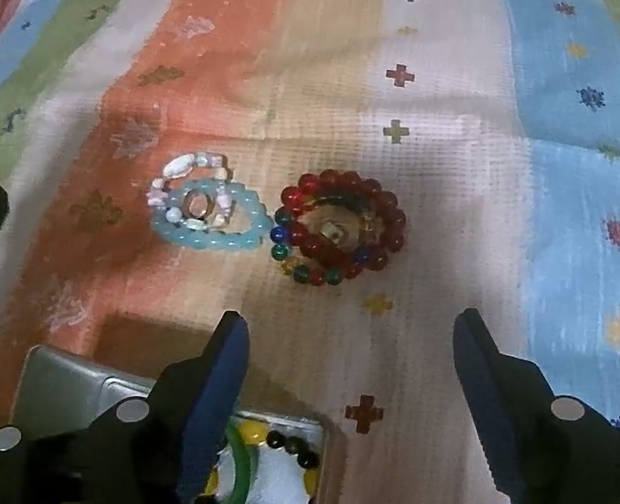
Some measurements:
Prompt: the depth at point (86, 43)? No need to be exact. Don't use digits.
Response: Thirty-eight centimetres

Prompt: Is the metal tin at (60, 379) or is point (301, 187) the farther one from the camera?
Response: Point (301, 187)

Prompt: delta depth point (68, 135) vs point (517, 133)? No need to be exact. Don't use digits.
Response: Seven centimetres

